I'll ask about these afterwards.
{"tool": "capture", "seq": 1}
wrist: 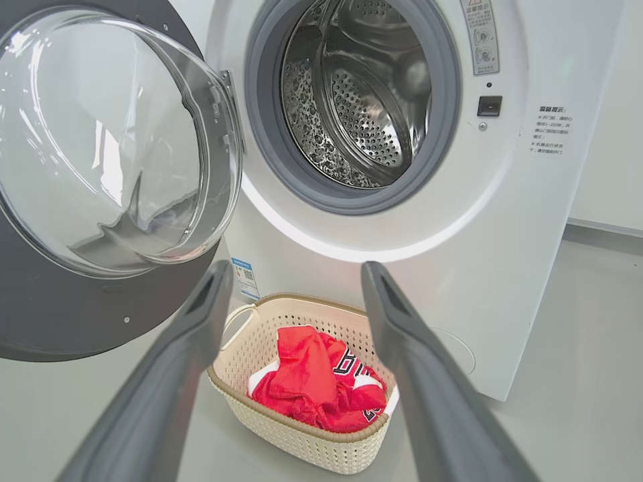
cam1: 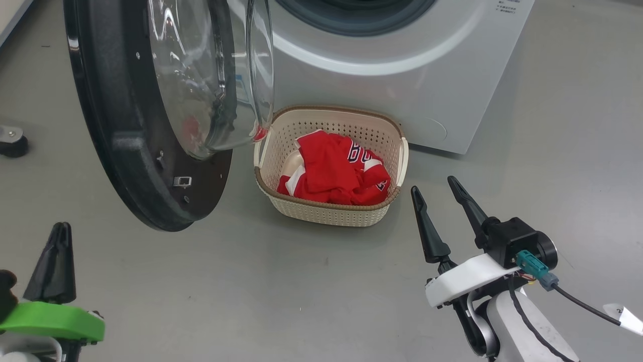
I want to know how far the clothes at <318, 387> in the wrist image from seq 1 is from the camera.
43.7 cm
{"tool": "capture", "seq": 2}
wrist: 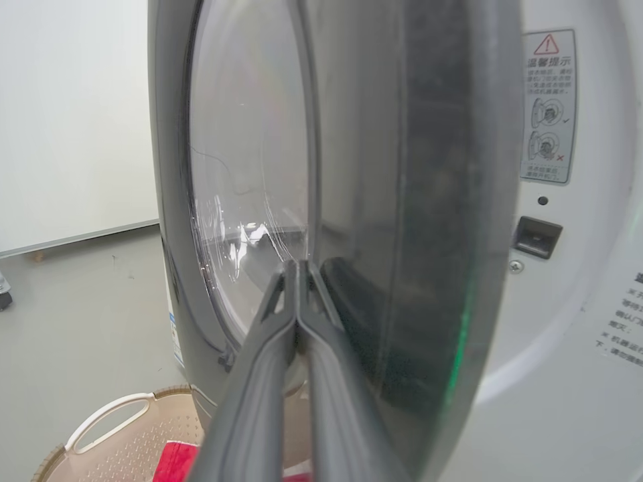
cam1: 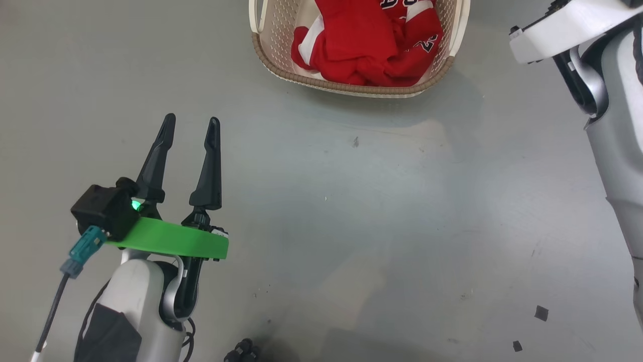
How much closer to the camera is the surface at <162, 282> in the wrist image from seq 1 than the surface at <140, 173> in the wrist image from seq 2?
61.5 cm
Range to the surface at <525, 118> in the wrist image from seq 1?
33.8 cm
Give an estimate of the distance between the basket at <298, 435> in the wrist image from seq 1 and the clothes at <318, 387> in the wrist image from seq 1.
7.0 cm
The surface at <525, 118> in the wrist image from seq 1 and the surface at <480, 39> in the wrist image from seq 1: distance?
8.7 cm
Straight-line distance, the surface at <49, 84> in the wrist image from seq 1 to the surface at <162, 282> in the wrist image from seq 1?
22.4 cm
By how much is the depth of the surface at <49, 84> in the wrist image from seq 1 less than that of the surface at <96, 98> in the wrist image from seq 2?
61.5 cm
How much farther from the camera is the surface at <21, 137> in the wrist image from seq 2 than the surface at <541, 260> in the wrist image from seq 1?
36.7 cm
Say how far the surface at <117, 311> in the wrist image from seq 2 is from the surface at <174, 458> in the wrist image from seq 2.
55.7 cm
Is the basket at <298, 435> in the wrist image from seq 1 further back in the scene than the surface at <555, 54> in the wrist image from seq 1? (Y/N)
Y
